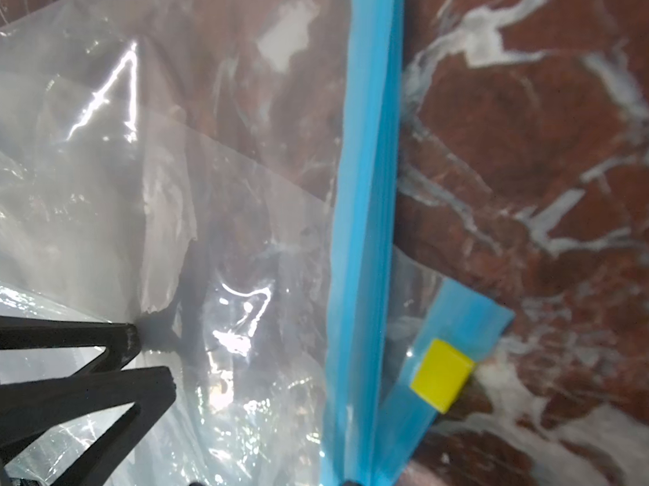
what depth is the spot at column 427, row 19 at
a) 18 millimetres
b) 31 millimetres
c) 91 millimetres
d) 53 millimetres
c
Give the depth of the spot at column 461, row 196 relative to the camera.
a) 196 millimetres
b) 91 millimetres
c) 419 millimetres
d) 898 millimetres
b
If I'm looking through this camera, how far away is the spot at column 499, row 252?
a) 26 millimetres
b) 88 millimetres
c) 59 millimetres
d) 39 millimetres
b
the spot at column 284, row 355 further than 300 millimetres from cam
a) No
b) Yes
a
